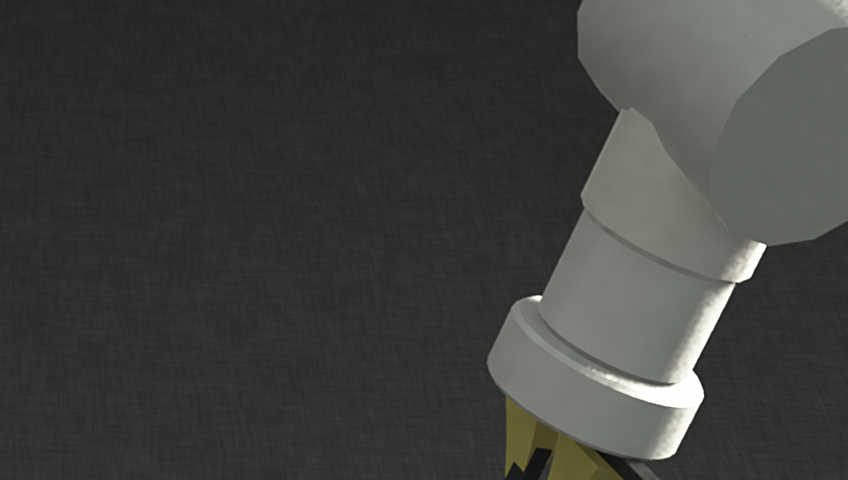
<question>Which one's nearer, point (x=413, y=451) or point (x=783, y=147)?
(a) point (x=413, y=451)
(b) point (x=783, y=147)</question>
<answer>b</answer>
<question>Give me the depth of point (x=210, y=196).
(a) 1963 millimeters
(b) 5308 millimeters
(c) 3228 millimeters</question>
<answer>c</answer>
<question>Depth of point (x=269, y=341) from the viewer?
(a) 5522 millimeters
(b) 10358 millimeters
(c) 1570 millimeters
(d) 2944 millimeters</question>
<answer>d</answer>
